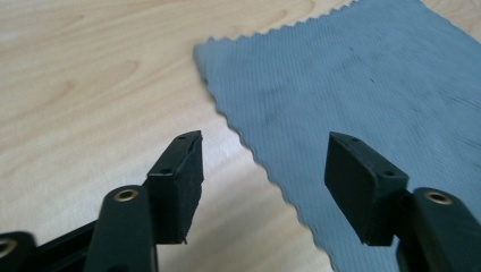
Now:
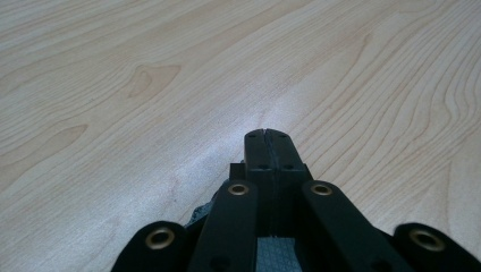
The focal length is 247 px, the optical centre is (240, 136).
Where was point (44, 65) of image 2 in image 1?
out of view
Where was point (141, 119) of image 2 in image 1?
out of view
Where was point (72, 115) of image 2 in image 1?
out of view
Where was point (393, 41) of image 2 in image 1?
out of view
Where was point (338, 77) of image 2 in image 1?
out of view
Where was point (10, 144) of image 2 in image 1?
out of view
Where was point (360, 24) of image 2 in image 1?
out of view
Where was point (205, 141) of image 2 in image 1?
out of view
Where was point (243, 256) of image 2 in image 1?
on the gripper
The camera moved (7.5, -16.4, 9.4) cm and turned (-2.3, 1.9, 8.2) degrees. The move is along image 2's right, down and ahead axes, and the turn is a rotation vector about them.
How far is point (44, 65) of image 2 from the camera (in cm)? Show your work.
In image 1: out of view, so can't triangulate
Depth by eye ≈ 15.8 cm
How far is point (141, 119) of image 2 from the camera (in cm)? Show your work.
In image 1: out of view, so can't triangulate
Depth by eye ≈ 14.4 cm
